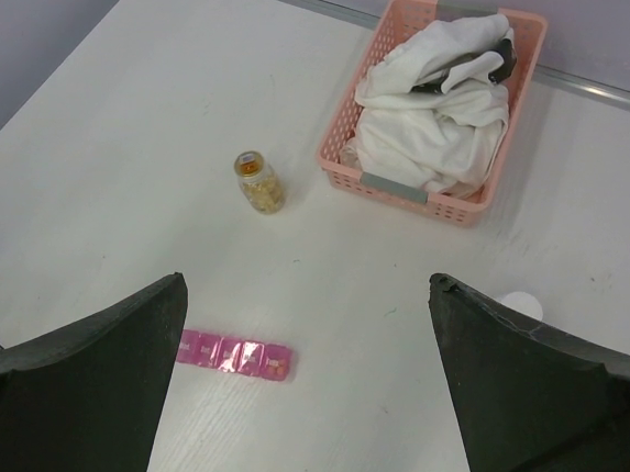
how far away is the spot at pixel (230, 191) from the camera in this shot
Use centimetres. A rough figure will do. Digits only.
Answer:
61
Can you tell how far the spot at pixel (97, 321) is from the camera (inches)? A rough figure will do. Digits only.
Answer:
4
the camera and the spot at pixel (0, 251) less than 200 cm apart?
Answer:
Yep.
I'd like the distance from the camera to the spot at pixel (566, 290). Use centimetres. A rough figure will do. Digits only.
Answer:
49
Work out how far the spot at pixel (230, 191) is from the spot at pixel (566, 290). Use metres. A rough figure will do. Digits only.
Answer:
0.45
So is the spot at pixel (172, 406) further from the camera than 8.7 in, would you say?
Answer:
Yep.
